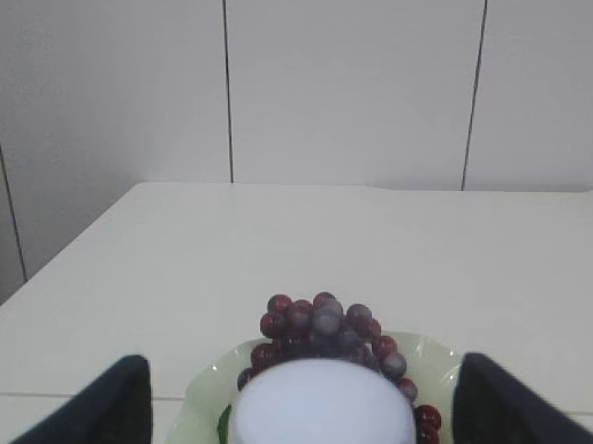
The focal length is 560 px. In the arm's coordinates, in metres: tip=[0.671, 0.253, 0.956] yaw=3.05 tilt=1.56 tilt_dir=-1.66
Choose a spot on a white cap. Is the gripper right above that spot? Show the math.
White cap: at (322, 428)
Where the gripper would land: (301, 406)
Offset right in the picture ≈ 0.005 m
Offset up in the picture ≈ -0.007 m
Picture right, in the arm's axes = (cos(yaw), sin(yaw)) = (cos(3.05), sin(3.05)) = (-0.996, 0.091)
Picture up, in the arm's axes = (-sin(yaw), cos(yaw)) = (-0.091, -0.996)
Move = offset right * picture right + offset up * picture up = 0.005 * (-0.996, 0.091) + (-0.007) * (-0.091, -0.996) = (-0.004, 0.007) m
Target = tip + move = (0.671, 0.253) + (-0.004, 0.007) = (0.667, 0.260) m
Distance to move = sqrt((-0.004)^2 + 0.007^2) = 0.008 m
Lined up (within 0.02 m)? 0.008 < 0.02, so yes
